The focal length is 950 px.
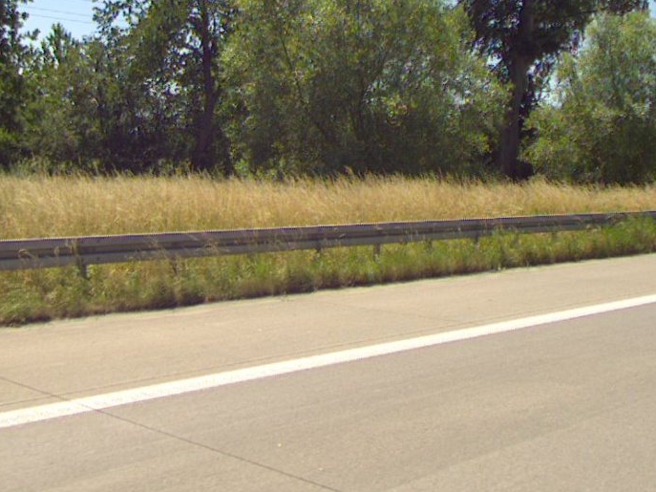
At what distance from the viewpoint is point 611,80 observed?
42512mm

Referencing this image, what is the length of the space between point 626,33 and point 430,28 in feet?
40.1

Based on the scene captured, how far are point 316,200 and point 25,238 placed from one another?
668 centimetres

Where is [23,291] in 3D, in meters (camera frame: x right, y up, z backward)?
(-3.10, -0.47, -9.41)

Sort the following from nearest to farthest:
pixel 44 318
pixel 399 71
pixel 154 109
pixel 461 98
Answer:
pixel 44 318
pixel 399 71
pixel 461 98
pixel 154 109

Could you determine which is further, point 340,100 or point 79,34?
point 79,34

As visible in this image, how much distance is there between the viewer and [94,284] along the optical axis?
1034cm

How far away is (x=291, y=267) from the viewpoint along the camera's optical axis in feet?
39.6

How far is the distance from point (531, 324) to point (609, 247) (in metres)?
9.39

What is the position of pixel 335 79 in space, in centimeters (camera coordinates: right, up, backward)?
(23, 556, -3319)

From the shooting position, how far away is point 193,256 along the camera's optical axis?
38.6 ft

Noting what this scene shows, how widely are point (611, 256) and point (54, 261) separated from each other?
10.8 metres

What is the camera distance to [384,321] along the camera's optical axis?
9566 millimetres

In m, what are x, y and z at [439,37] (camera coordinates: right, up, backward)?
(4.08, 7.51, -36.04)

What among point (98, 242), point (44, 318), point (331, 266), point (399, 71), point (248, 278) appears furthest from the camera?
point (399, 71)

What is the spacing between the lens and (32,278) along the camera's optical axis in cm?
991

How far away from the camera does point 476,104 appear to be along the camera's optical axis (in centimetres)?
3675

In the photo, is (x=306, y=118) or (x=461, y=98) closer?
(x=306, y=118)

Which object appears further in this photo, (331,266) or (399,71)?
(399,71)

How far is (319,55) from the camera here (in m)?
32.4

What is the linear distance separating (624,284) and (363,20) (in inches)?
930

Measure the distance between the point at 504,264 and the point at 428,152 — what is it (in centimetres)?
1829

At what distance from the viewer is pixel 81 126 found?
4453 cm
